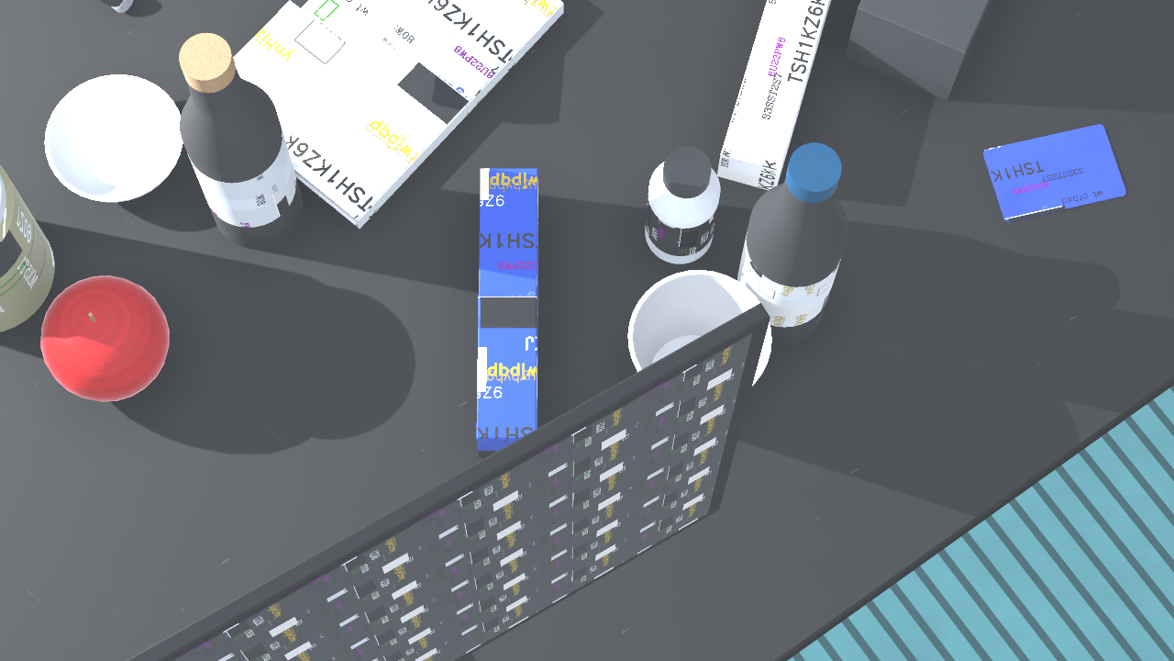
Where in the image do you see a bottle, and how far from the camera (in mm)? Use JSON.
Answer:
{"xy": [796, 244], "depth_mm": 1307}

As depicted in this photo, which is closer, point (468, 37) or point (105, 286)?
point (105, 286)

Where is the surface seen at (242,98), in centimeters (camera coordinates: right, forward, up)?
(-20.4, 131.2, 13.7)

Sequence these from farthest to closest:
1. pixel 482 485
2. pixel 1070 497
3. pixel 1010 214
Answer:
pixel 1070 497, pixel 1010 214, pixel 482 485

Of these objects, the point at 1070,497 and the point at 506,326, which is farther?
the point at 1070,497

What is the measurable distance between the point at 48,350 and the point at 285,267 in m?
0.169

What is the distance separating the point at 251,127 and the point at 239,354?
7.34 inches

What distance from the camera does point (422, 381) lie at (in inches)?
57.02

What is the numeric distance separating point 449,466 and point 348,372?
0.093m

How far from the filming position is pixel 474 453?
4.701 ft

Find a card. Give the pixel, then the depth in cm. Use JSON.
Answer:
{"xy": [1054, 173], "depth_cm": 149.9}

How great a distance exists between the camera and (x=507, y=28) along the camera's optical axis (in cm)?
151.5

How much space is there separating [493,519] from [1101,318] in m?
0.592

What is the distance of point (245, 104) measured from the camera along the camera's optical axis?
4.325 feet

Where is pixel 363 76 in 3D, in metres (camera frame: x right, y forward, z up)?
(-0.151, 1.502, 0.172)

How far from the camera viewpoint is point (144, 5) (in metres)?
1.534

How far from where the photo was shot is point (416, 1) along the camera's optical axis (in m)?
1.520

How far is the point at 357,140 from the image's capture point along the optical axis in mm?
1487

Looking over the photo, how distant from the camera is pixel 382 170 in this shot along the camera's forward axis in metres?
1.480
